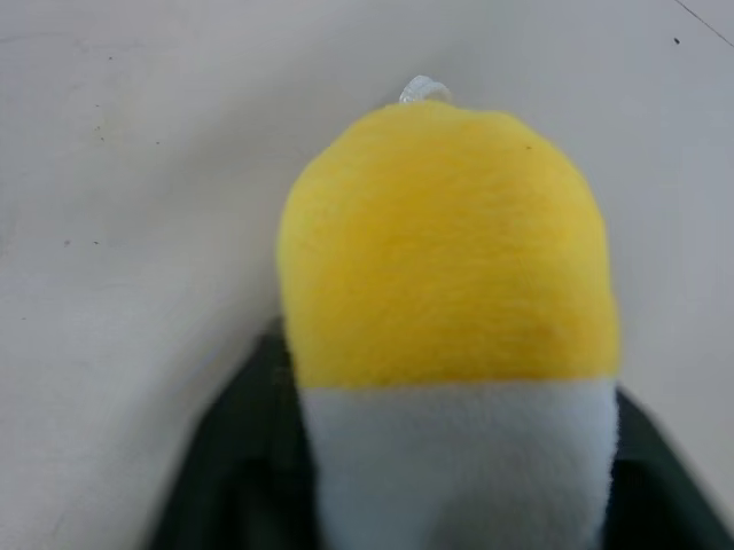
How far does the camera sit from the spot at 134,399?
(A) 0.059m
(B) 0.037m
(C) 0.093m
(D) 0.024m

(C) 0.093m

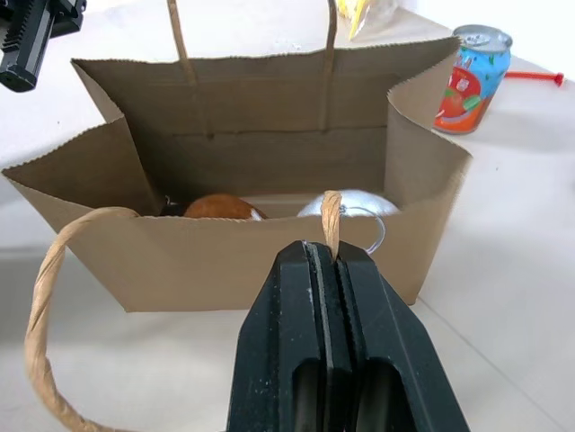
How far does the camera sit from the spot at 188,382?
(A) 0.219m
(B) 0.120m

(A) 0.219m

